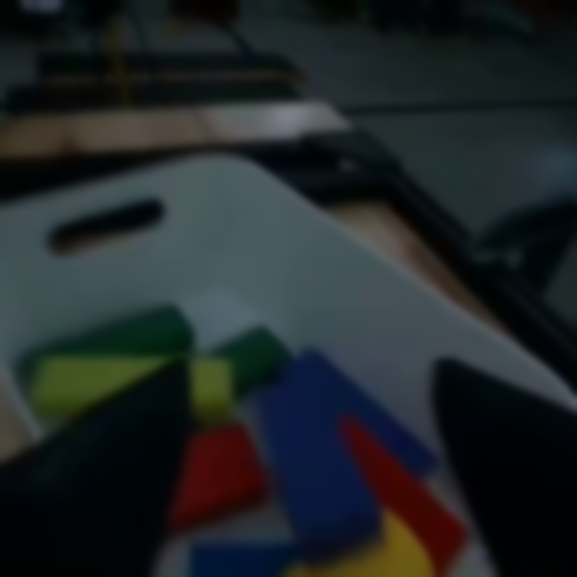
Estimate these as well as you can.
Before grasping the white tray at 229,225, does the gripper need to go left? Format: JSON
{"estimate": true}
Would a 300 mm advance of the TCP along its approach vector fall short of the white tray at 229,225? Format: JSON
{"estimate": false}
